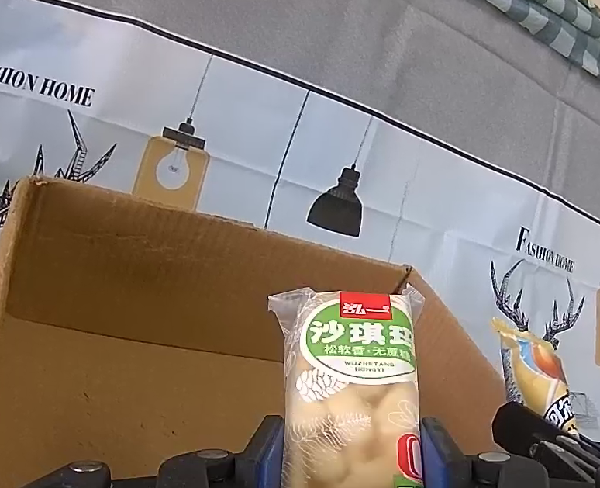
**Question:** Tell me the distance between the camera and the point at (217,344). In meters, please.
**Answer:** about 0.398m

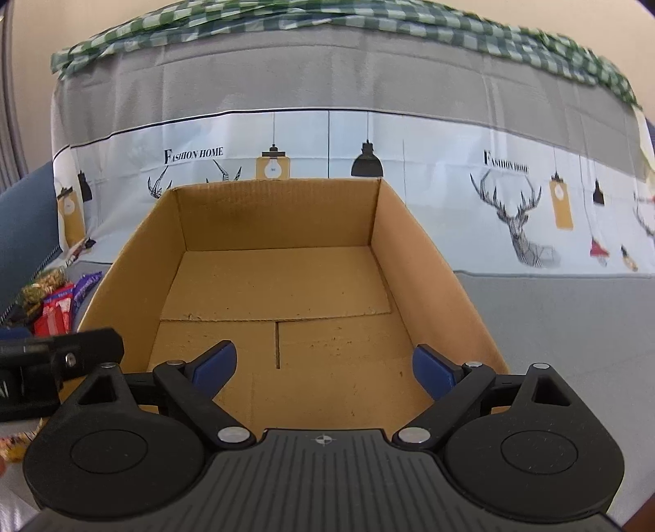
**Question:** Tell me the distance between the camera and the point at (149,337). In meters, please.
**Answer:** about 0.277m

